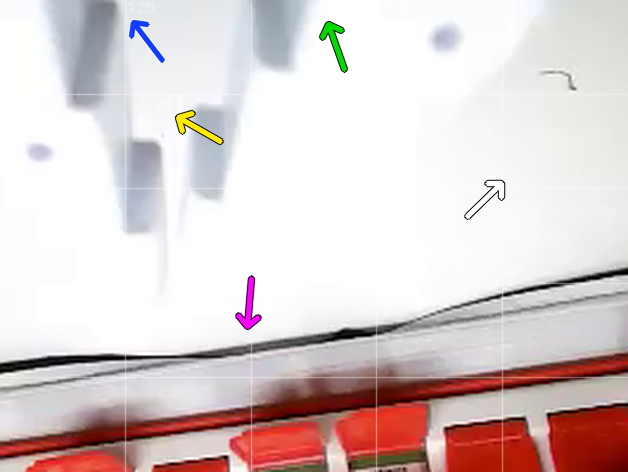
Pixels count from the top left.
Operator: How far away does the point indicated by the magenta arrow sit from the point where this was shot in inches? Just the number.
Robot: 11.2
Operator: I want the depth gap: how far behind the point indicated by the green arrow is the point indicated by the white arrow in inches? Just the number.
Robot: 8.3
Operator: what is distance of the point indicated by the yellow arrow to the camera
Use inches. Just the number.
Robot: 10.8
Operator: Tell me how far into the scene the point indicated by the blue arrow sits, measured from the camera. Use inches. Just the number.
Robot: 10.6
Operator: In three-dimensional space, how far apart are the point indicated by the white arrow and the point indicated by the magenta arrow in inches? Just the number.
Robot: 3.8
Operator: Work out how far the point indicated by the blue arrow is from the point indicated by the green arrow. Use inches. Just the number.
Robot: 8.5
